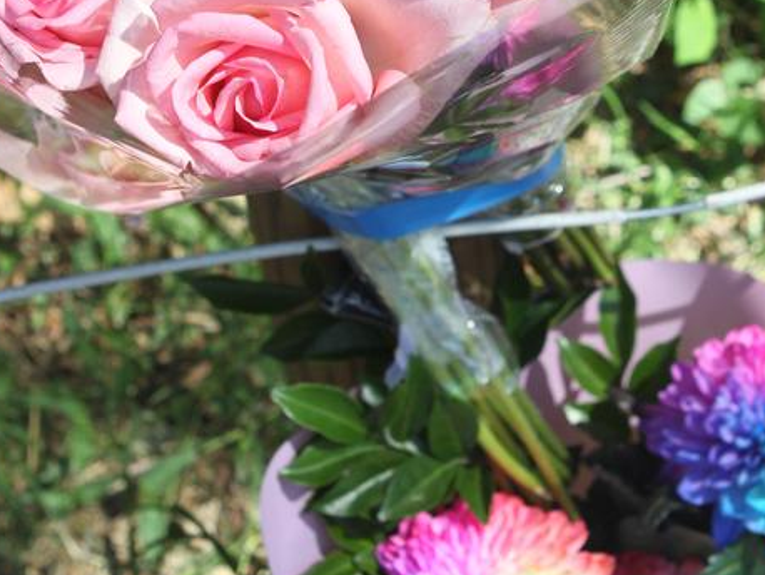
Give me the direct distance from the pink rose at [273, 59] to the green leaf at [248, 295].
Answer:
283 millimetres
The blue ribbon or the pink rose at [273, 59], farther from camera?
Answer:
the blue ribbon
